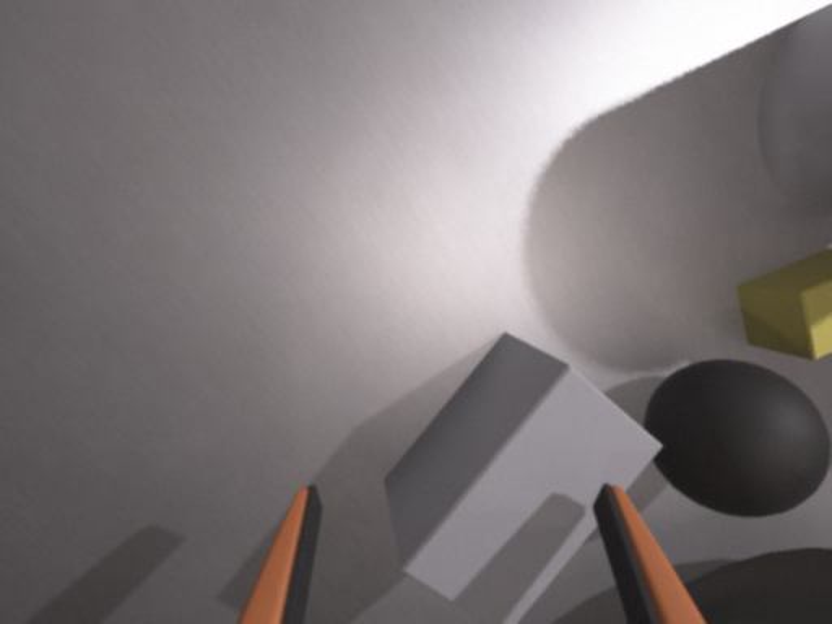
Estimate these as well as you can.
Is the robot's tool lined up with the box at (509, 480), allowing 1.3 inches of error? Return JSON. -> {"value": true}
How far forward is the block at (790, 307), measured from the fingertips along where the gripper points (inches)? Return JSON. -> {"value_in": 2.7}
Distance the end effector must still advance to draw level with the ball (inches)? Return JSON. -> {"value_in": 0.8}
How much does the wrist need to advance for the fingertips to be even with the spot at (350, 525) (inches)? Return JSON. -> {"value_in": 0.7}
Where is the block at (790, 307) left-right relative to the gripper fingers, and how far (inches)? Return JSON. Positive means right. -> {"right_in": 5.2}
